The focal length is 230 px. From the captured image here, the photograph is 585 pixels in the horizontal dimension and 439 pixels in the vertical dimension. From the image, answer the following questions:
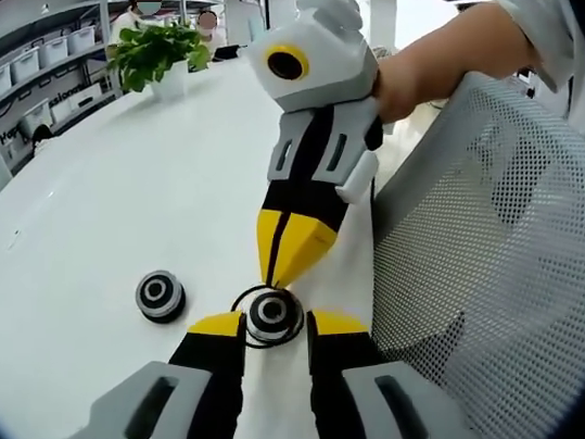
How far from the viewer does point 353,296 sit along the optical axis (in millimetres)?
176

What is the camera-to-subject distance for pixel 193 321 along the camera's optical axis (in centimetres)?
15.7

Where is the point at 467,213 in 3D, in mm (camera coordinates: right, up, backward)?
(145, 3, -151)

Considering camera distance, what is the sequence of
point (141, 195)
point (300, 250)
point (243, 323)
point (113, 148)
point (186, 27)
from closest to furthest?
point (243, 323) < point (300, 250) < point (141, 195) < point (113, 148) < point (186, 27)

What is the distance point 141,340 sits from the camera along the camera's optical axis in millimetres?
138

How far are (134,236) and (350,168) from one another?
0.763 feet

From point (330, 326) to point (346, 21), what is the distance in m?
0.17

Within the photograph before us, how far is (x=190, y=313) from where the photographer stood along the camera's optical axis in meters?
0.16

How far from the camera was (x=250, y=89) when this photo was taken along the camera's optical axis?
0.61 meters

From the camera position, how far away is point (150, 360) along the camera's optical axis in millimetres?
128

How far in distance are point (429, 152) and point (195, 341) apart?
0.791 ft

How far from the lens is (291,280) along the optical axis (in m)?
0.13

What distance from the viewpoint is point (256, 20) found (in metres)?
1.37

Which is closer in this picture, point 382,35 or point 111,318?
point 111,318

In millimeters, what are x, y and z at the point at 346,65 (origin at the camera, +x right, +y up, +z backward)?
(32, 88, -109)

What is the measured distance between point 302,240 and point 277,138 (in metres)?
0.28

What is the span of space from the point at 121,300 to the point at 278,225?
16.7cm

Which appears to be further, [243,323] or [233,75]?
[233,75]

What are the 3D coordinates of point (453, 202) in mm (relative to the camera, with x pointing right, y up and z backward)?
(142, 13, -167)

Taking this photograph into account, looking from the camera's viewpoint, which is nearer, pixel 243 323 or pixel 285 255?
pixel 243 323

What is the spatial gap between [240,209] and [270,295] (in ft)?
0.38

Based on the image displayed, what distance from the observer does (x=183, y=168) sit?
0.30 m

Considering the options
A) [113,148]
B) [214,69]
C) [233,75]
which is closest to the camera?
[113,148]
